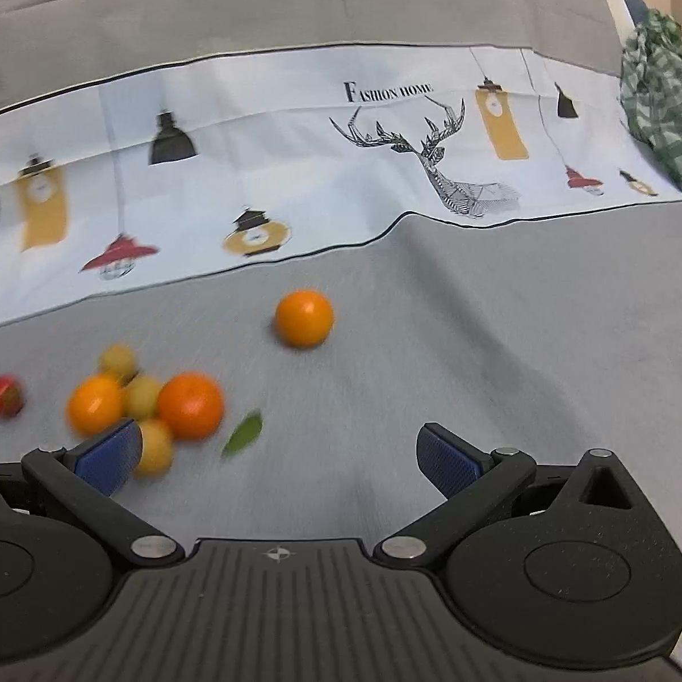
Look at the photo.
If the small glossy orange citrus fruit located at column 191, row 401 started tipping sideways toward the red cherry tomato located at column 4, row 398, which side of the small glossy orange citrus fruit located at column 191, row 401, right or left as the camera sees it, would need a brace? Left
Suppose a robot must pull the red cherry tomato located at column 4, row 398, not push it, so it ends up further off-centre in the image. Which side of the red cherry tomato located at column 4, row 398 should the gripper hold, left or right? Left
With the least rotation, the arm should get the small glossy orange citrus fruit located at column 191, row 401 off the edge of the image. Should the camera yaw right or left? Right
